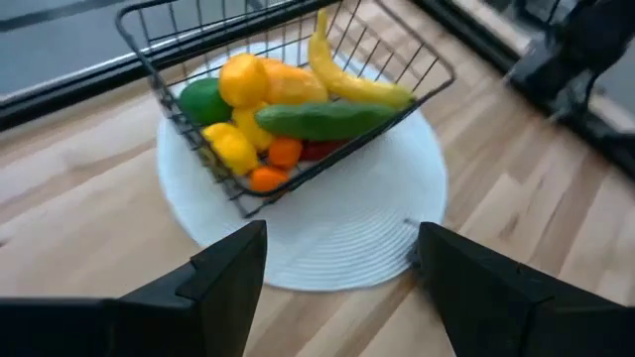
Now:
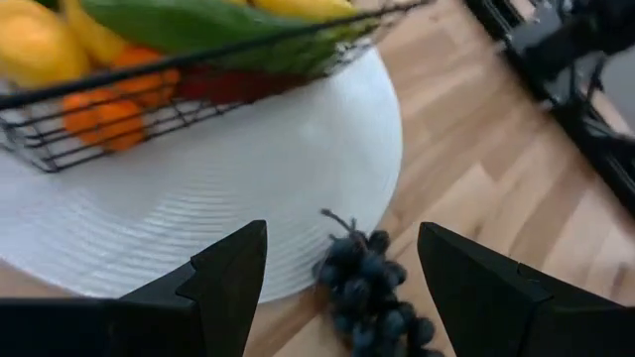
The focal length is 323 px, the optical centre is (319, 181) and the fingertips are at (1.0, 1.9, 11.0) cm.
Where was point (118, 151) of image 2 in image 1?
[276, 199]
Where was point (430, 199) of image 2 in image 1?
[473, 205]
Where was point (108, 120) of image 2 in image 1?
[276, 182]
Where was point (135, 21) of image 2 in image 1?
[284, 125]
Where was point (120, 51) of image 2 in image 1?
[271, 141]
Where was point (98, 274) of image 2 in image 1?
[283, 273]
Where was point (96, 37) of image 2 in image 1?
[259, 136]
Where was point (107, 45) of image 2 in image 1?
[264, 139]
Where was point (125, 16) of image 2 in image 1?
[278, 123]
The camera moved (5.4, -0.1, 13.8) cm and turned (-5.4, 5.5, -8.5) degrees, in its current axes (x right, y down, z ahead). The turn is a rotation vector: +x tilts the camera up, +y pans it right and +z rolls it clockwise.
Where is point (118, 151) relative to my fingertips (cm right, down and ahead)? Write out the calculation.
Same point in image 1: (276, 199)
Lens distortion: small
Corrected for the turn = (276, 199) rotated by (5.4, -5.5, 8.5) degrees = (244, 160)
Disparity in x = 244 - 118 = 126 px
Pixels from centre = 244 - 319 = -75 px
Depth = (focal length * move right - pixels from centre * move ahead) / disparity = (323 * 5.4 - (-75) * 13.8) / 126 = (1744.2 - (-1035)) / 126 = 2779.2 / 126 = 22.1 cm
Right of the camera ≈ -13.9 cm
Down from the camera ≈ -2.1 cm
Offset = (right, down, depth) - fingertips = (-13.9, -2.1, 22.1) - (1.0, 1.9, 11.0) = (-14.9, -4.0, 11.1) cm
Between the fingers? no
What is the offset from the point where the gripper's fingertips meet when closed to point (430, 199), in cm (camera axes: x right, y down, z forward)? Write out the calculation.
Same point in image 1: (473, 205)
Lens distortion: small
Corrected for the turn = (473, 205) rotated by (5.4, -5.5, 8.5) degrees = (433, 194)
Disparity in y = 194 - 199 = -5 px, too small to triangulate
Depth ≈ 31.9 cm
Right of the camera = (x - centre x) * depth / focal length = (430 - 319) * 31.9 / 323 = 11.0 cm
Down from the camera = (y - centre y) * depth / focal length = (199 - 181) * 31.9 / 323 = 1.8 cm
Offset = (right, down, depth) - fingertips = (11.0, 1.8, 31.9) - (1.0, 1.9, 11.0) = (10.0, -0.1, 20.9) cm
Between the fingers? no
